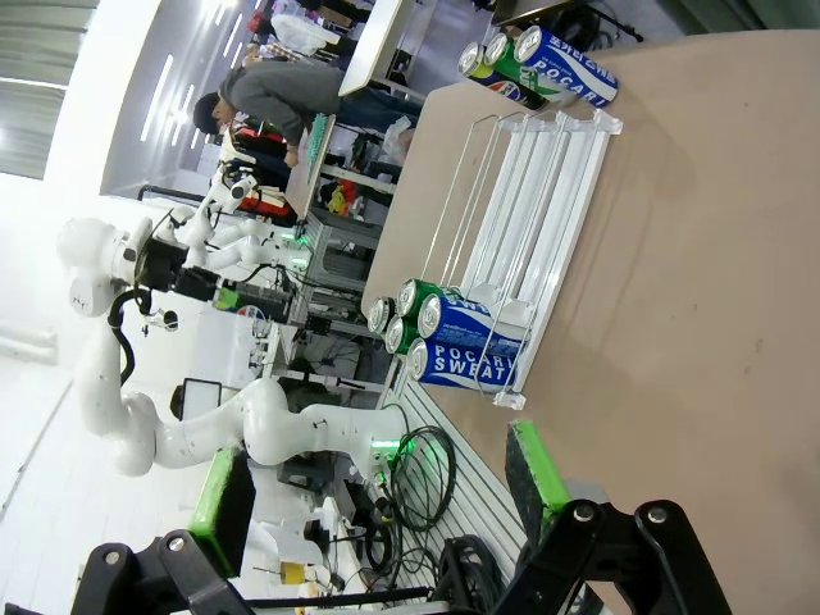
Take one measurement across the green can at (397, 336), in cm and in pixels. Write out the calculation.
Real span: about 5.0 cm
Edge pixels: (388, 350), (410, 321)
Apparent span = sqrt((410 - 388)^2 + (350 - 321)^2) = 36 px
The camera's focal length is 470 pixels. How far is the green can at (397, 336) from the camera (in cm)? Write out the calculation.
Distance = focal length * real span / apparent span = 470 * 5.0 / 36 = 65.3 cm
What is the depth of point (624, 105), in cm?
48.7
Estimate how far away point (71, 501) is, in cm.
224.5
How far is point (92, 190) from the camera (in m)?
3.587
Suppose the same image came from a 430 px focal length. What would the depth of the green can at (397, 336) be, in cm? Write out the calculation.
Distance = focal length * real span / apparent span = 430 * 5.0 / 36 = 59.7 cm
